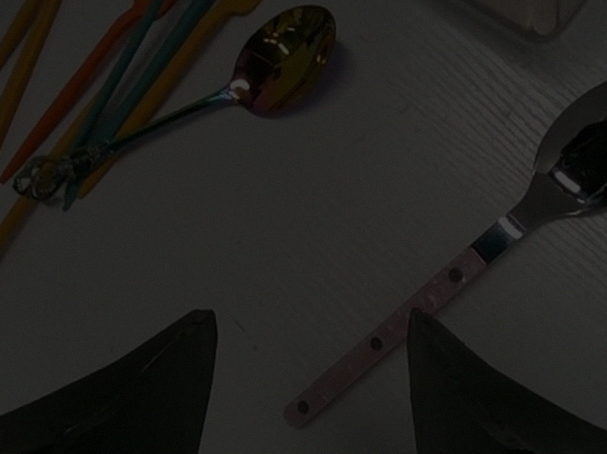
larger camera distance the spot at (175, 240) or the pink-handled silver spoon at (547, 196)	spot at (175, 240)
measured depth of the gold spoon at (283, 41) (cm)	28
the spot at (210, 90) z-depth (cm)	33
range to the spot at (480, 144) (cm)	27
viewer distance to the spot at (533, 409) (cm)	9
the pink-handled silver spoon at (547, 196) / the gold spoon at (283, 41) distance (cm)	13
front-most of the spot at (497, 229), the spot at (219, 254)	spot at (497, 229)
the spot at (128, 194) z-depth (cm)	34
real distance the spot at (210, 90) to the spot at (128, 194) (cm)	7
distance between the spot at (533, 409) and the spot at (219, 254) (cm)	24
